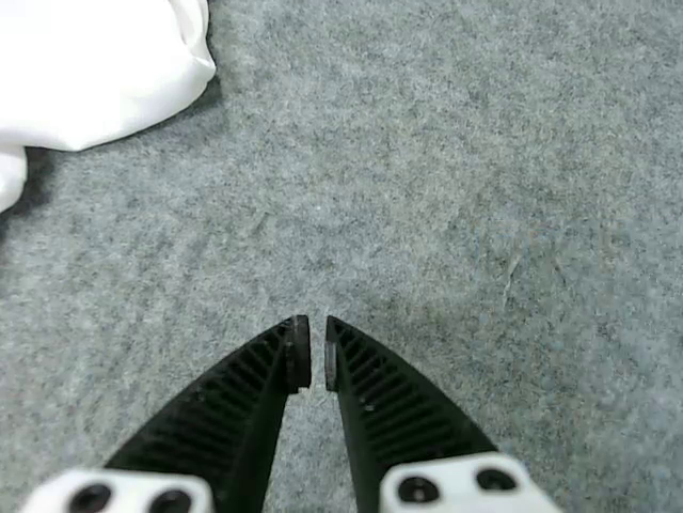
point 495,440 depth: 172 millimeters
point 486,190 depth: 189 millimeters
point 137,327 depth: 168 millimeters
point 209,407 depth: 94 millimeters
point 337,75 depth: 193 millimeters
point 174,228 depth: 175 millimeters
